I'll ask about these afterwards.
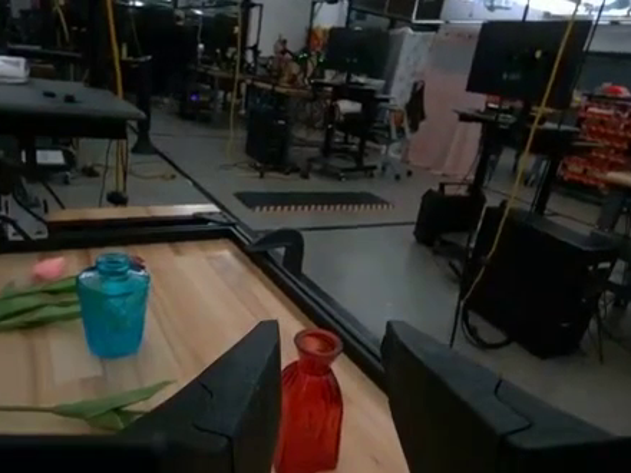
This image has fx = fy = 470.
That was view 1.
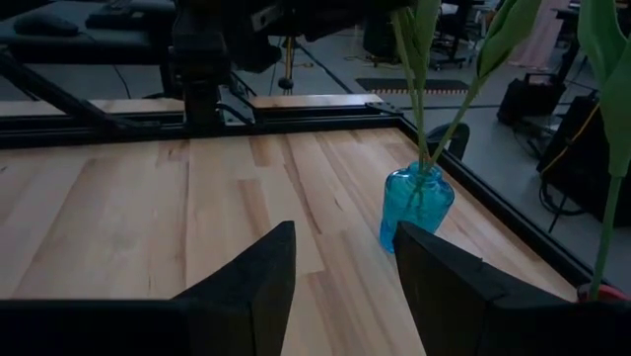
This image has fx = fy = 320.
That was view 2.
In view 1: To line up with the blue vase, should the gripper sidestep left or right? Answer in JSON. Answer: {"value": "left"}
